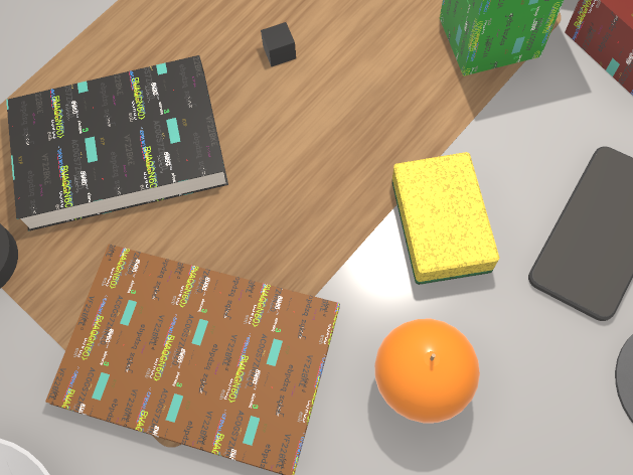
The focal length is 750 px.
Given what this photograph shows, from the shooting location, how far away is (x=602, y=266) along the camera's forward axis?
1.962 feet

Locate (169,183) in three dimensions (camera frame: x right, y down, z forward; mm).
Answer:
(-122, -45, 616)

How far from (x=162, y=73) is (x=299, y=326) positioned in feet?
0.848

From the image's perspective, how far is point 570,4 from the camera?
0.705 m

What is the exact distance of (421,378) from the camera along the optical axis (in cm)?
51.0

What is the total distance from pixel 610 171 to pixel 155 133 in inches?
14.91

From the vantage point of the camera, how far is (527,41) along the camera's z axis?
65.4 centimetres

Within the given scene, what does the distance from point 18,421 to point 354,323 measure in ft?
0.893

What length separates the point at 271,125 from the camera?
2.181ft

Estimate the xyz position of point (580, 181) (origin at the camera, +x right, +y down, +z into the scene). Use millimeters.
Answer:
(215, -46, 627)

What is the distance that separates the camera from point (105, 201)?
0.620 meters

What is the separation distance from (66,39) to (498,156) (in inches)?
16.42

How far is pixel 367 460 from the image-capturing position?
21.79 inches

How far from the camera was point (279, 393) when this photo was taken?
22.12 inches
